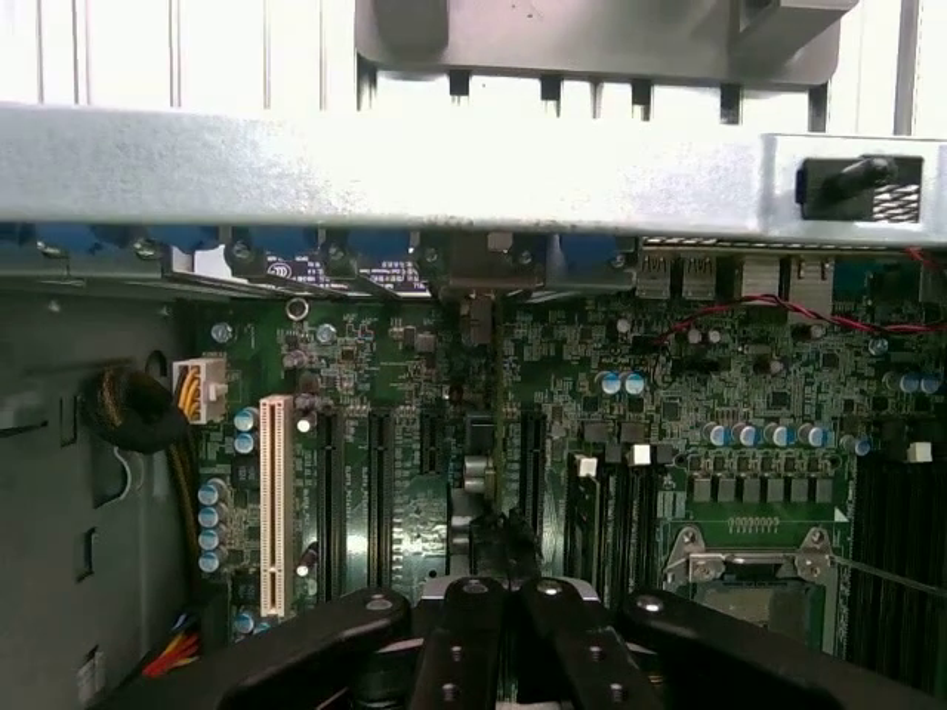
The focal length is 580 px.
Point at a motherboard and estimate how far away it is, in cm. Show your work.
Location: (678, 444)
Edges: (203, 481), (932, 454)
Size in the image = sqrt((932 - 203)^2 + (481 - 454)^2) = 729 px
Actual size: about 29.1 cm
Distance = focal length * actual size / size in the image = 580 * 29.1 / 729 = 23.2 cm
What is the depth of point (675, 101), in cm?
25.3
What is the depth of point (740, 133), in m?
0.09
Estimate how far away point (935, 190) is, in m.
0.09
